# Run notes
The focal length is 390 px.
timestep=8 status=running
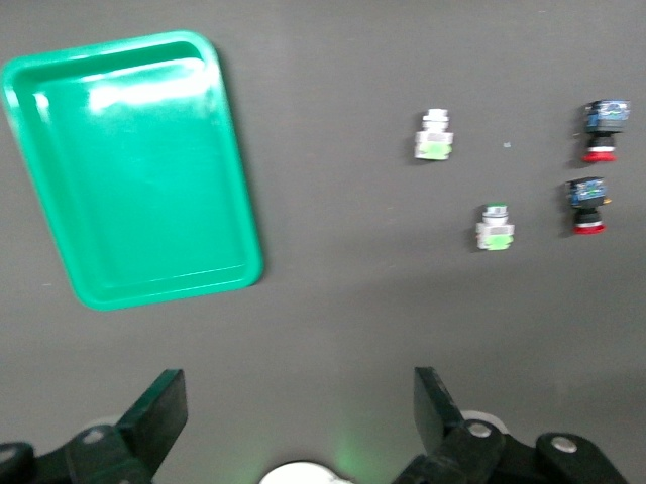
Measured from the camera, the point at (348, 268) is 57.2cm away.
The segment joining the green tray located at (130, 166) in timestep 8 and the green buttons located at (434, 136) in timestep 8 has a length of 40.3cm.
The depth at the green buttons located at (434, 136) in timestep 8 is 49.8cm.
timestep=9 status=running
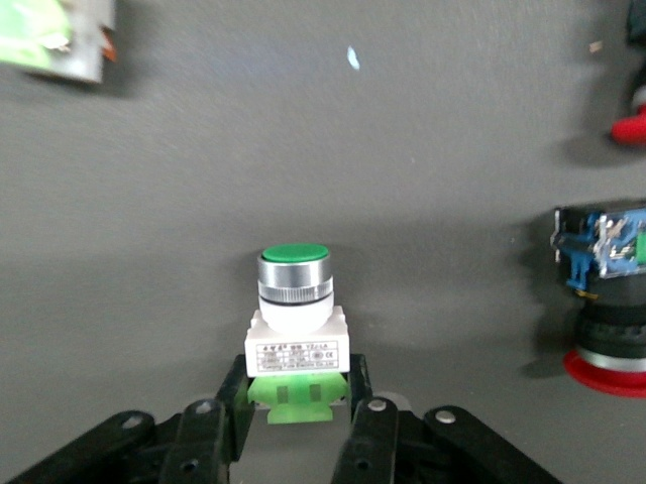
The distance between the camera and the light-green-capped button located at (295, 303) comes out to 14.1cm.
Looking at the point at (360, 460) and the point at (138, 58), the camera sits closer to the point at (360, 460).
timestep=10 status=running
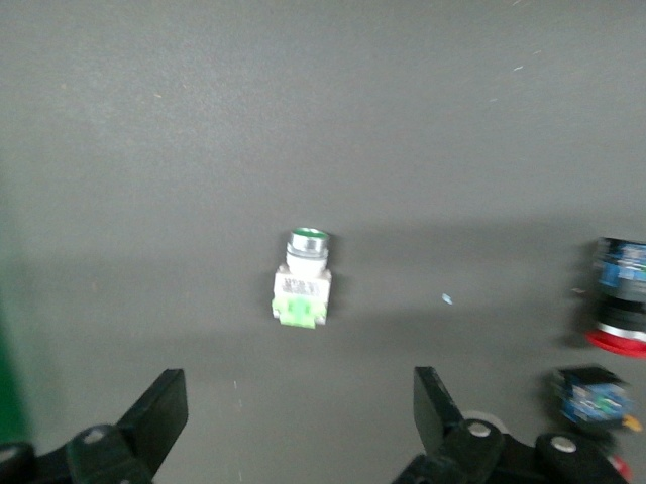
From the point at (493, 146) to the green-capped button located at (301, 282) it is 16.0cm.
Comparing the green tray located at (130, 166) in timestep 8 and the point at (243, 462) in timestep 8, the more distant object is the point at (243, 462) in timestep 8.
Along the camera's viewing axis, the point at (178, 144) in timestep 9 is 15.2cm out.
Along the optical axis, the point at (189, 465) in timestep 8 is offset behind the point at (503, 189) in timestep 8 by 11.7cm.
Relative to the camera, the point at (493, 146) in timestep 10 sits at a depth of 26.5cm.
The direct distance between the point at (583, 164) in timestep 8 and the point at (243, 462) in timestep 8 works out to 70.6cm.
